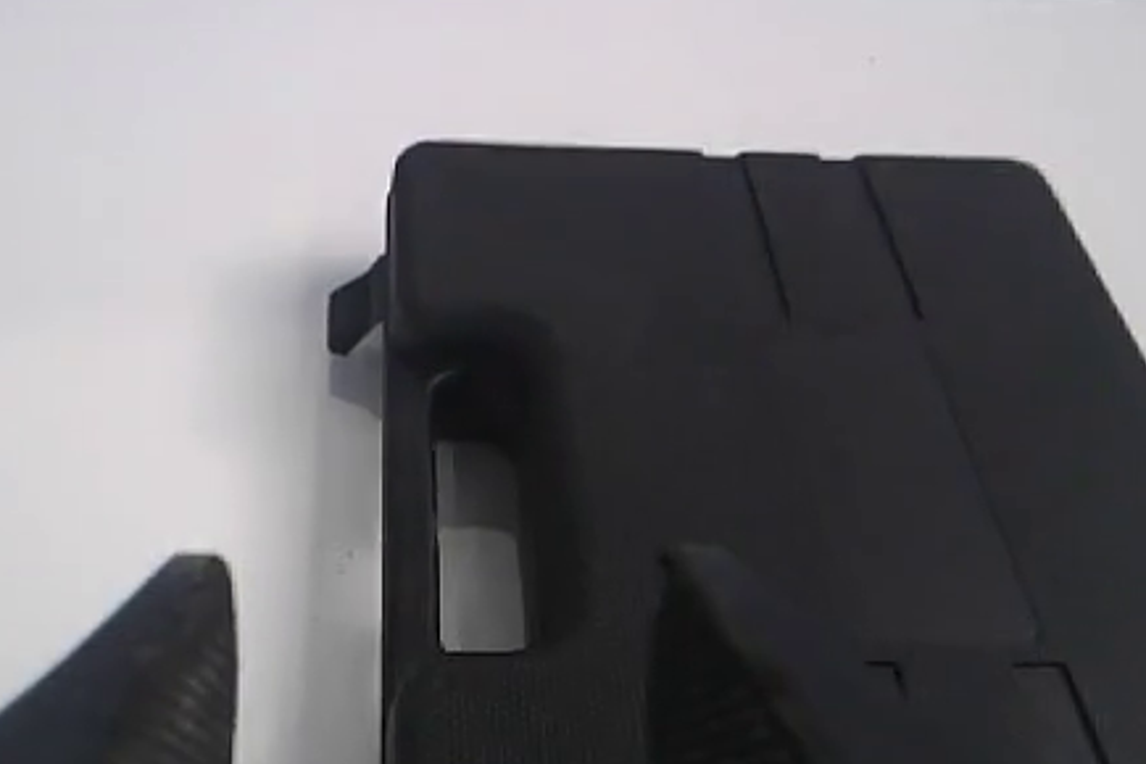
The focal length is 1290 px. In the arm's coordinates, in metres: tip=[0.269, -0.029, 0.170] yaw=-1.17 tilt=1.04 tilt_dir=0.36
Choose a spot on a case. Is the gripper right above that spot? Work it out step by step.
Case: pixel (833, 436)
Spot straight below the gripper: below the picture
Offset right in the picture ≈ 0.115 m
Offset up in the picture ≈ 0.145 m
Picture right, in the arm's axes = (cos(yaw), sin(yaw)) = (cos(-1.17), sin(-1.17)) = (0.390, -0.921)
Picture up, in the arm's axes = (-sin(yaw), cos(yaw)) = (0.921, 0.390)
Move = offset right · picture right + offset up · picture up = 0.115 · (0.390, -0.921) + 0.145 · (0.921, 0.390) = (0.178, -0.049) m
Target = tip + move = (0.269, -0.029) + (0.178, -0.049) = (0.447, -0.078) m
Length of the move = √(0.178² + (-0.049)²) = 0.185 m
Lined up (within 0.02 m)? 0.185 ≥ 0.02, so no
